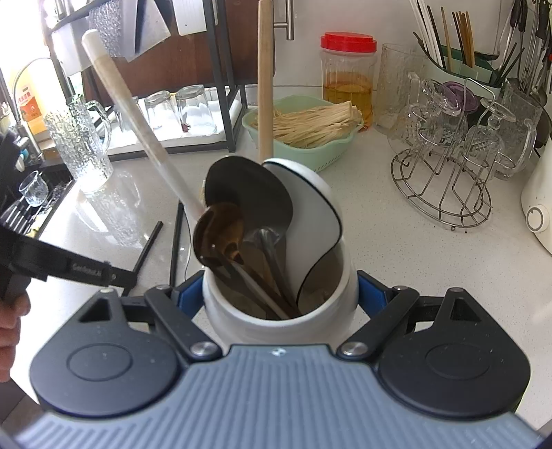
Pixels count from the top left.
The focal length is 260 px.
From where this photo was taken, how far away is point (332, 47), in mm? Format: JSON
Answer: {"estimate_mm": 330}
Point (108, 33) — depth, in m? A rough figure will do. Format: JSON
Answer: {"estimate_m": 0.24}
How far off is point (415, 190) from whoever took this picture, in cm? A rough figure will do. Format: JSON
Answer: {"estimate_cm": 31}
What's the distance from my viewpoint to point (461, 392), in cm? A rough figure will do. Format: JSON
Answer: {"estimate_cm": 3}
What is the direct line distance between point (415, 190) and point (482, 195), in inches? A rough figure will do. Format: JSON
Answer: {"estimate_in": 5}
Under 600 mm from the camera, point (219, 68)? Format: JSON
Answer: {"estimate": true}
